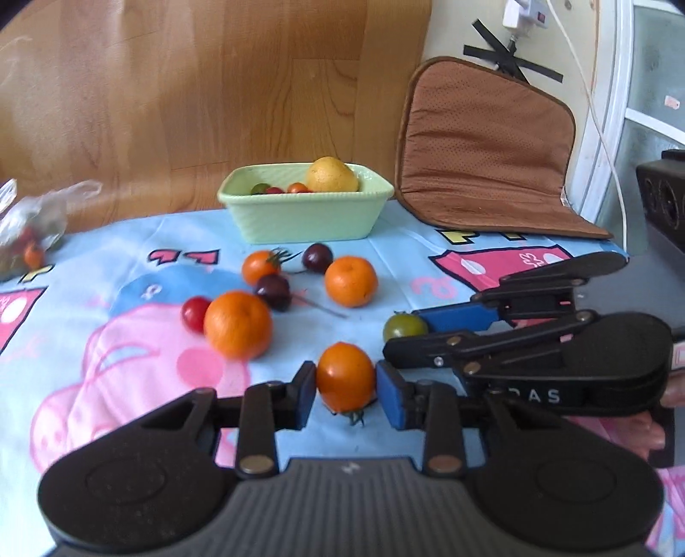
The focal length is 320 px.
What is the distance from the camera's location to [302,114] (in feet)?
1.249

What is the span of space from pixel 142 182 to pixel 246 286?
299 millimetres

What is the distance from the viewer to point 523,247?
1.096 feet

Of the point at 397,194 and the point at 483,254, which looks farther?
the point at 397,194

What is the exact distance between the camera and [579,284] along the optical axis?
137mm

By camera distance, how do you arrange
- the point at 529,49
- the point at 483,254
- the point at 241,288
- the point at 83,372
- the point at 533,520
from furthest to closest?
the point at 529,49
the point at 483,254
the point at 241,288
the point at 83,372
the point at 533,520

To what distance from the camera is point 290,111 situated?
373 mm

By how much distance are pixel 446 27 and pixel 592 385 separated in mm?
492

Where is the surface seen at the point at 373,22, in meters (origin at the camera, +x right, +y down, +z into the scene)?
(0.030, -0.347, 0.298)

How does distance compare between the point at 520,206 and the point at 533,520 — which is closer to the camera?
the point at 533,520

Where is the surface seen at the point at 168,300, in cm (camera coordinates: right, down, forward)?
(-14.2, 0.5, 22.0)

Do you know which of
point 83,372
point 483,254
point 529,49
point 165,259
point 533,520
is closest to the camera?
point 533,520

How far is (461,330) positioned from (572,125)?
60.4 centimetres

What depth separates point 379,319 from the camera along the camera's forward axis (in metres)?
0.219

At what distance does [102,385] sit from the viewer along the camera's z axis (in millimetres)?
149

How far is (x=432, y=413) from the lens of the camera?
0.081m

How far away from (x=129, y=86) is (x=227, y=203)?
26.7cm

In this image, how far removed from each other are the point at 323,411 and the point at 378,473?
0.108 m

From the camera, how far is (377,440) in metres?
0.147

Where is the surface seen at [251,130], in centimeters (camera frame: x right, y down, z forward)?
(-13.4, -22.2, 37.7)

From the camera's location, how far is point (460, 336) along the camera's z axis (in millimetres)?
142

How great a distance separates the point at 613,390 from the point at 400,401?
0.077 metres

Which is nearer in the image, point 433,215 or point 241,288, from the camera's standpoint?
point 241,288
